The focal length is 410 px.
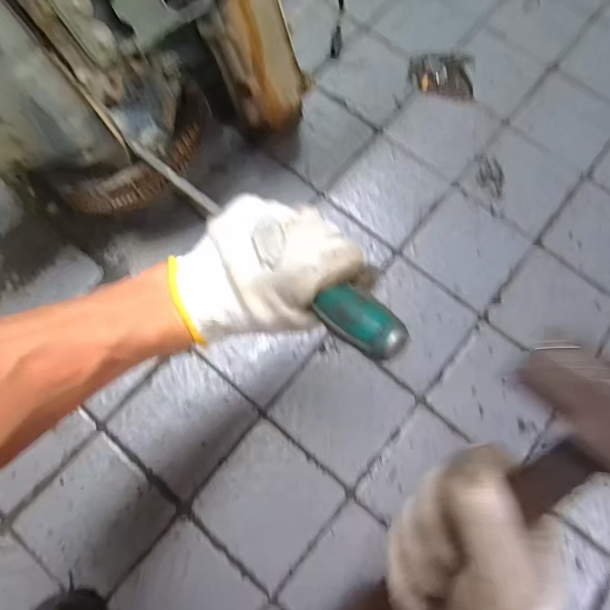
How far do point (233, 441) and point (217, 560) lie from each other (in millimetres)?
139

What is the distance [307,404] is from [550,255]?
0.415m

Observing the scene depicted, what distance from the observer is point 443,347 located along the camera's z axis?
569 mm

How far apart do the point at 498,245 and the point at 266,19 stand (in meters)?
0.434

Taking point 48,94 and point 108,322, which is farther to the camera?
point 48,94

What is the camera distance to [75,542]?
497 mm

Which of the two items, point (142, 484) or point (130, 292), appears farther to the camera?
point (142, 484)

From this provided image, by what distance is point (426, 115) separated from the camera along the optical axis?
0.653 m

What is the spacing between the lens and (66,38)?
1.224ft

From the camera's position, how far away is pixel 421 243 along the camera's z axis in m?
0.611

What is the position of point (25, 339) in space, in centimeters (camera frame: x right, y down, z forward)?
(-15.8, 2.0, 22.9)

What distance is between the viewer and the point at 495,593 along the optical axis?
0.208m

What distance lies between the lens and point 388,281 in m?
0.596

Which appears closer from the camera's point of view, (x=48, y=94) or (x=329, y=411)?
(x=48, y=94)

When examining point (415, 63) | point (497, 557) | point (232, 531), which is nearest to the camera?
point (497, 557)

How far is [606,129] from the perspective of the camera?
63.3 cm

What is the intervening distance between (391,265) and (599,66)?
0.499 m

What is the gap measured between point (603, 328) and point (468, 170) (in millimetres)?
298

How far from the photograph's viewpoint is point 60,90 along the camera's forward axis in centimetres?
40.2

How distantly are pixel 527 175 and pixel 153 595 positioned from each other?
2.550 ft

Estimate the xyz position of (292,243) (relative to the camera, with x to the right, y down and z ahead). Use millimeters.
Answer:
(-8, -40, 260)

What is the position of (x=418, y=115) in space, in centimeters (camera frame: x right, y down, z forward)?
(18.4, -30.6, 65.4)

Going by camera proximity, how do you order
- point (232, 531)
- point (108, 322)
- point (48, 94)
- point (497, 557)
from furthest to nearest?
point (232, 531) → point (48, 94) → point (108, 322) → point (497, 557)
